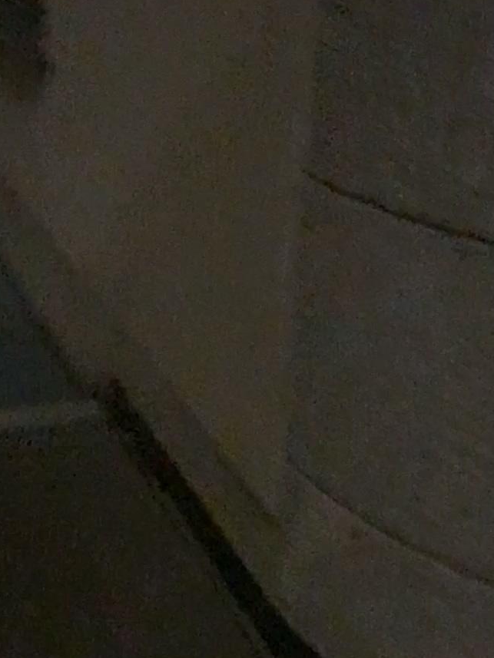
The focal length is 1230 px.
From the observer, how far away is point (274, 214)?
2021mm

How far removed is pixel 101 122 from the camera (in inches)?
115

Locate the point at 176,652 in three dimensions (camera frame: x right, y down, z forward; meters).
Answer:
(-0.13, 0.62, 2.30)

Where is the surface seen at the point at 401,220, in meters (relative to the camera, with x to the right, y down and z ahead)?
(0.22, -0.15, 1.75)

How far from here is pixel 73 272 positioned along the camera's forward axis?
3349 millimetres

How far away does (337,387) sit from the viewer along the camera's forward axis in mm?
1935

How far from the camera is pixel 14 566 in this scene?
8.35 ft

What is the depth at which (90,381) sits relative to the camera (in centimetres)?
329

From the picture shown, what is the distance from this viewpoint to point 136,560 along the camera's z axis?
2580mm

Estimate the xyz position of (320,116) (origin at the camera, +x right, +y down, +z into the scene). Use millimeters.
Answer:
(109, -315, 1858)

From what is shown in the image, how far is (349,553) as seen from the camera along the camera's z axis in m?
2.00

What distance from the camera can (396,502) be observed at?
1891mm
